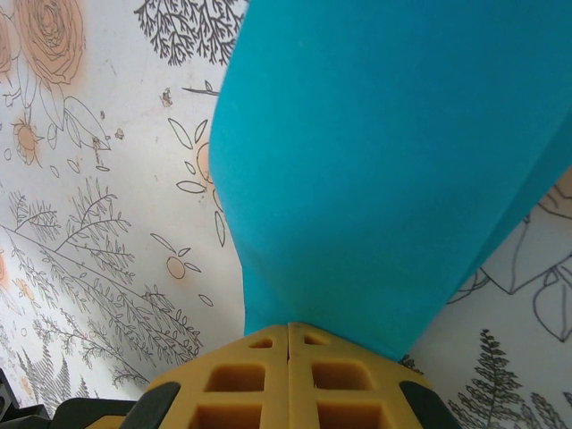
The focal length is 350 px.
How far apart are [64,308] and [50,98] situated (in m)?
0.108

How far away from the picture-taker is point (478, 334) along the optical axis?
0.067 m

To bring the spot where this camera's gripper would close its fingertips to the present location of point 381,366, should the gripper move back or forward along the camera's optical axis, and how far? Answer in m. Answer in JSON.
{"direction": "back", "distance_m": 0.024}

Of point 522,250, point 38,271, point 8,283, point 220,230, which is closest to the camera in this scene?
point 522,250

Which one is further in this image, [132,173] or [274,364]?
[132,173]

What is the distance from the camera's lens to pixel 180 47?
3.35 inches

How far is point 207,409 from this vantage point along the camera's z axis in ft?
0.195

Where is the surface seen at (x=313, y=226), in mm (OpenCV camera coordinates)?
(5, 3, 73)

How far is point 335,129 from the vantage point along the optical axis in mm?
64

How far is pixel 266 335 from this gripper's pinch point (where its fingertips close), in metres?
0.012

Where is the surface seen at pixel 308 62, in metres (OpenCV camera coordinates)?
(0.004, -0.027, 0.063)

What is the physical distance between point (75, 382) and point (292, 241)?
0.201 metres

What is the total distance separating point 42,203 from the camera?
0.153 m

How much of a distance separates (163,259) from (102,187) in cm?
3.5

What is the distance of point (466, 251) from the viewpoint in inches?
2.39

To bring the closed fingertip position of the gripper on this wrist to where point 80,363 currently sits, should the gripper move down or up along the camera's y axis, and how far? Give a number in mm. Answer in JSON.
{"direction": "down", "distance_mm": 47}

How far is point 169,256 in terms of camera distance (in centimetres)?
11.4

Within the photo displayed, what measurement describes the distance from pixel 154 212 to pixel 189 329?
0.139 feet

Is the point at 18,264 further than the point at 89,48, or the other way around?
the point at 18,264

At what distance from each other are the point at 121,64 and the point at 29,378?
0.880 ft

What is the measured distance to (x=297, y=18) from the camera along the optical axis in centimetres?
6.2

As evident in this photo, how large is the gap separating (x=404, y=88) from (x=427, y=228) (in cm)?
2.4

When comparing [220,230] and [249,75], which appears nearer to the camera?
[249,75]

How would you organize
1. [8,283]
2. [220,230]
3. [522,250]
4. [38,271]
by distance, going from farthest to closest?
1. [8,283]
2. [38,271]
3. [220,230]
4. [522,250]

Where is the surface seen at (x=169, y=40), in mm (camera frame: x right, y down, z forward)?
(-29, -43, 86)

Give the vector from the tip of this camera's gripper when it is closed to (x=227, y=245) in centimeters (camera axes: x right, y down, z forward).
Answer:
(-1.7, -2.5, 0.4)

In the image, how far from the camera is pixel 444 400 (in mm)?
76
